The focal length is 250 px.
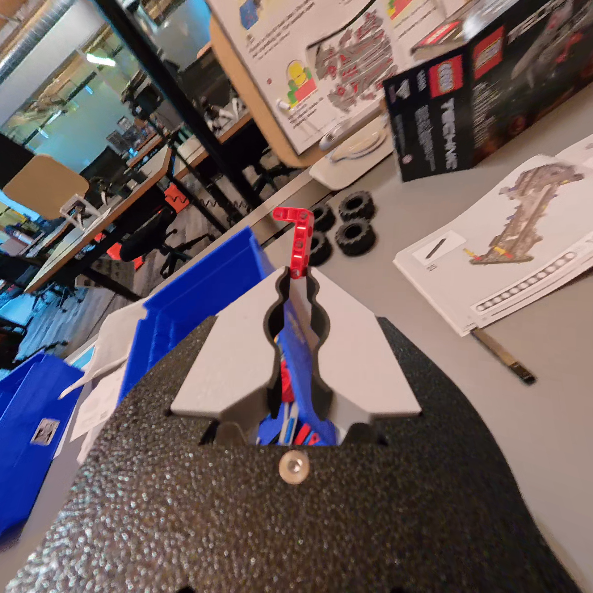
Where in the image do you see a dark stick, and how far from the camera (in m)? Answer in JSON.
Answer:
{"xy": [503, 356], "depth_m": 0.204}

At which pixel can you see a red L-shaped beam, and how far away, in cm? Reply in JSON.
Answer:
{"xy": [298, 237], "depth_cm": 14.1}

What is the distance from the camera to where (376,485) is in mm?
47

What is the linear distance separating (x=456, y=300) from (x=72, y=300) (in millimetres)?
5221

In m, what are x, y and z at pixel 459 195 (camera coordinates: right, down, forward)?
(0.212, -0.130, 0.323)

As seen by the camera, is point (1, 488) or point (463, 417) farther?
point (1, 488)

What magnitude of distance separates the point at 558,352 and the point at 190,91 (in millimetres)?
2598

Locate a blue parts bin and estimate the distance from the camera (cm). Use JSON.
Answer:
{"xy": [199, 295], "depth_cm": 40.4}

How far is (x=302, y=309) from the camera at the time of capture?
351 millimetres

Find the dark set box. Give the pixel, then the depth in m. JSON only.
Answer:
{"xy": [481, 96], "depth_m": 0.280}

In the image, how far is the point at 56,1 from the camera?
405.5 cm

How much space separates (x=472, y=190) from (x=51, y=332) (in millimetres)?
4978

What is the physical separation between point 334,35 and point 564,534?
0.546 metres

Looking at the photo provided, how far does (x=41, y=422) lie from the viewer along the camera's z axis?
468 millimetres

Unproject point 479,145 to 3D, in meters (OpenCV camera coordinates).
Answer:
(0.236, -0.194, 0.320)

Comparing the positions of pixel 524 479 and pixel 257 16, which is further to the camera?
pixel 257 16

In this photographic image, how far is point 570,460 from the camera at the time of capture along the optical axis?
161mm

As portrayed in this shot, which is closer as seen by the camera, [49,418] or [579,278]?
[579,278]

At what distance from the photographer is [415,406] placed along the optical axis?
6.6 centimetres

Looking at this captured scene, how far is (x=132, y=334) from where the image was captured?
1.590 ft

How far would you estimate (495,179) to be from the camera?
0.309 meters
